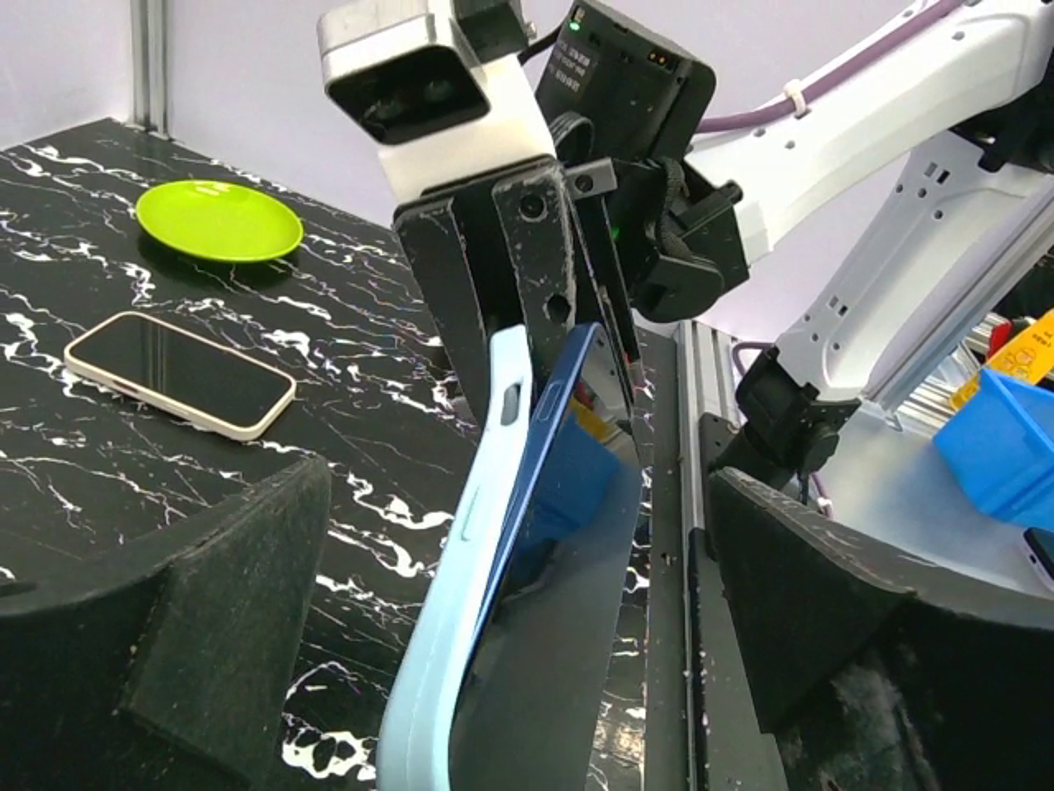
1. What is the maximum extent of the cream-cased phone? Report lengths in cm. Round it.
About 16 centimeters.
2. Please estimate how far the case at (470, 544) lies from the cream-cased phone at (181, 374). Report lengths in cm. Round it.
About 44 centimeters.
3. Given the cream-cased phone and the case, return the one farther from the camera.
The cream-cased phone.
